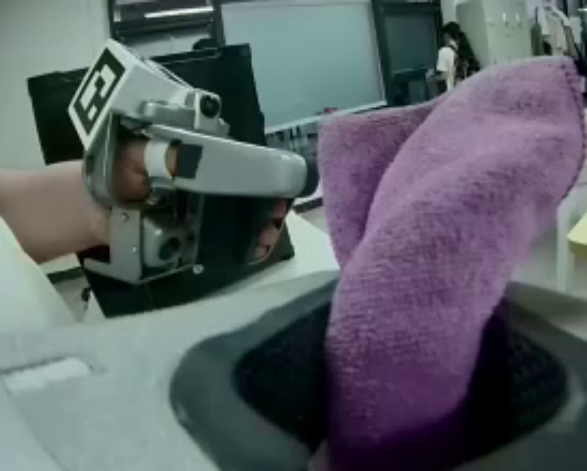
### Which is further into the scene, pixel 420,7 or pixel 198,65?
Pixel 420,7

### What's the camera's distance to pixel 553,41 (centimetres)? Say it as you would aloud.
Two hundred eighty-three centimetres

### depth of pixel 220,20
Answer in centimetres. Say it as you would aloud.
Two hundred fifty-one centimetres

### Depth estimate for pixel 297,54, please. Answer in centimetres. Say it as you would aloud.
Two hundred eighty centimetres

